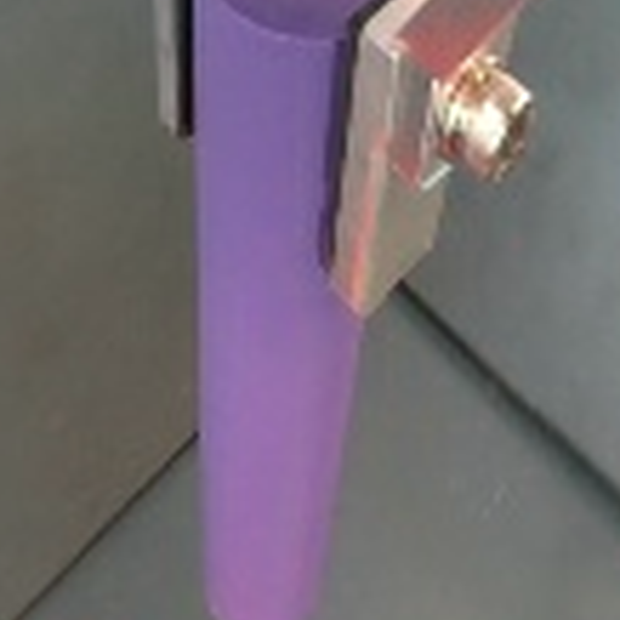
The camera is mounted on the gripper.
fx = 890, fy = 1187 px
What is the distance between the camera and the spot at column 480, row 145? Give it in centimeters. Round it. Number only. 12
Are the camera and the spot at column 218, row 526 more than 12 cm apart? yes
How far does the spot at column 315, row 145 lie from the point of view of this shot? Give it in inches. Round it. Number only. 5
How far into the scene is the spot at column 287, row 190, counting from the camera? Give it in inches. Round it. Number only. 6
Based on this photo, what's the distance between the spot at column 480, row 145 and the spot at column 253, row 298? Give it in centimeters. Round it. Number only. 6
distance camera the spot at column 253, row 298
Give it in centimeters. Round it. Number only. 16
